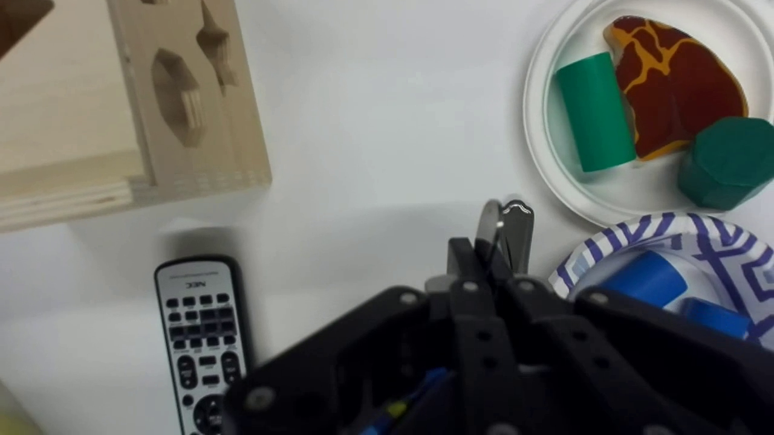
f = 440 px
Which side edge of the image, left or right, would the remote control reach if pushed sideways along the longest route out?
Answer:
Right.
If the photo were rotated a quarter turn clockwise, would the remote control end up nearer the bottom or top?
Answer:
Top.
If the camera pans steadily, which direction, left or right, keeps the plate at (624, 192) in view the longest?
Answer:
Right.
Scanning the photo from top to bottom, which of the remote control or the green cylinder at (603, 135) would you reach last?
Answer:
The remote control.
